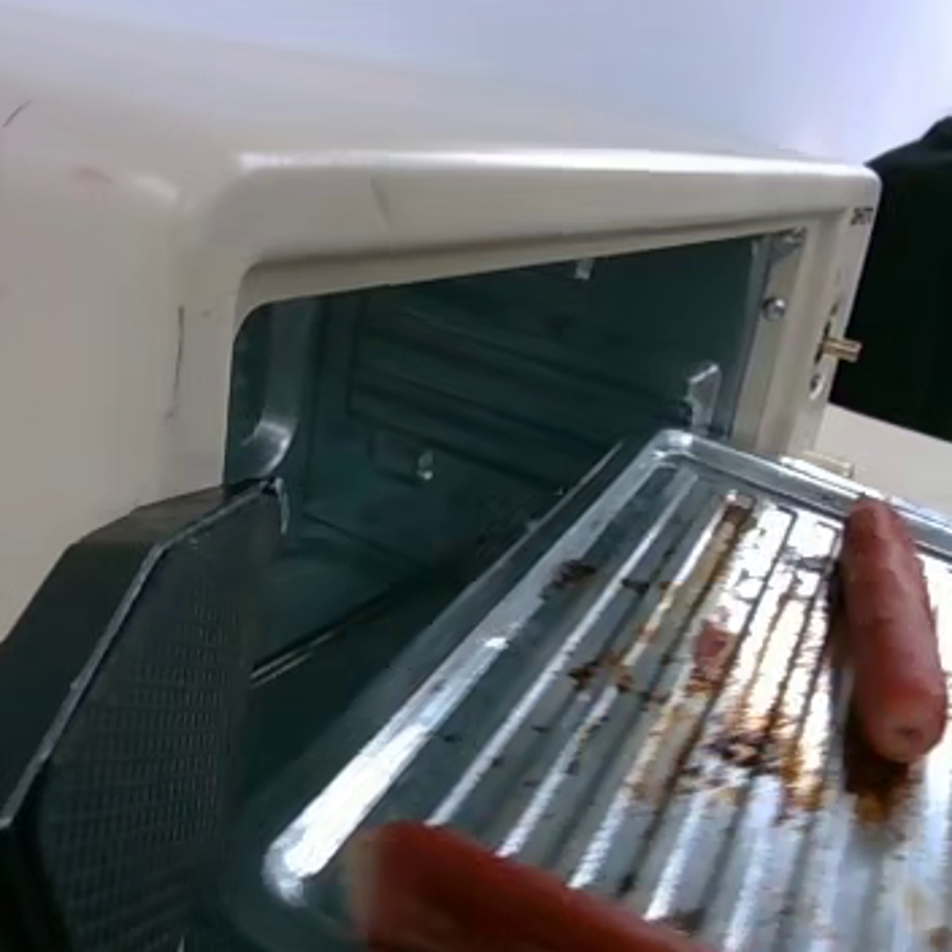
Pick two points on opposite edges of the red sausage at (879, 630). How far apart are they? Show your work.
Actual size ≈ 2.2 cm
Opposite edges: (850, 634), (933, 625)
Apparent size = √((933 − 850)² + (634 − 625)²) = 83 px
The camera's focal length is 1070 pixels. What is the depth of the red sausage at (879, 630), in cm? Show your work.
Depth = focal length × actual size / apparent size = 1070 × 2.2 / 83 = 28.4 cm
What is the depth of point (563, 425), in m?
0.44
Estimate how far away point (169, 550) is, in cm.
7.6
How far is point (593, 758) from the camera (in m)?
0.23
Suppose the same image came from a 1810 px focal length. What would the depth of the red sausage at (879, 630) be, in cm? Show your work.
Depth = focal length × actual size / apparent size = 1810 × 2.2 / 83 = 48.0 cm
